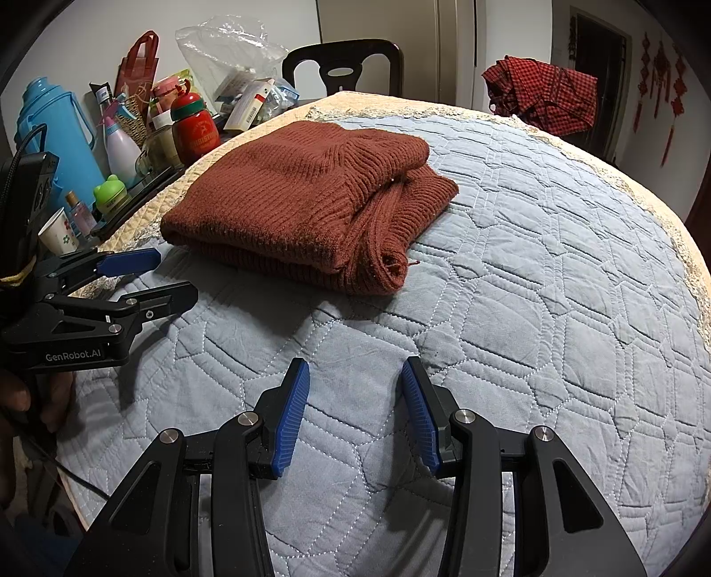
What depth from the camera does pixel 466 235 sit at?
0.576 feet

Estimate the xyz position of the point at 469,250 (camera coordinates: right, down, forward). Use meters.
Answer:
(0.076, -0.031, 0.167)

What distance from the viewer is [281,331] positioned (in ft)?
0.455

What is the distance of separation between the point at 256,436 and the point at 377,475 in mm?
52

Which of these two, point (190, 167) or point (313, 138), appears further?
point (190, 167)

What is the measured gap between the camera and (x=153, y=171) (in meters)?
0.375

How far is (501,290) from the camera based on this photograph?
14.4 centimetres

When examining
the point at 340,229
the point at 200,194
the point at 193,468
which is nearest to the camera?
the point at 193,468

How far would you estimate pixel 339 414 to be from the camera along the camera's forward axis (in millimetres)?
109

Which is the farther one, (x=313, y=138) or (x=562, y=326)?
(x=313, y=138)

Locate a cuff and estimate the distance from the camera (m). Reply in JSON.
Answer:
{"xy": [393, 266], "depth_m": 0.136}

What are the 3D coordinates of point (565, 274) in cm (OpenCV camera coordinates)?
(14.7, -1.6, 14.8)

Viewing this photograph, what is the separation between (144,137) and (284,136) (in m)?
0.505

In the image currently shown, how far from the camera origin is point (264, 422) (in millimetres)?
77

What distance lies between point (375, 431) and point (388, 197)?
0.131m

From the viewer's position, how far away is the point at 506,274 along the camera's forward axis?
0.151m

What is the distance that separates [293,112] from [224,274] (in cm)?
47.5

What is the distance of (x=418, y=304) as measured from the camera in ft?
0.468
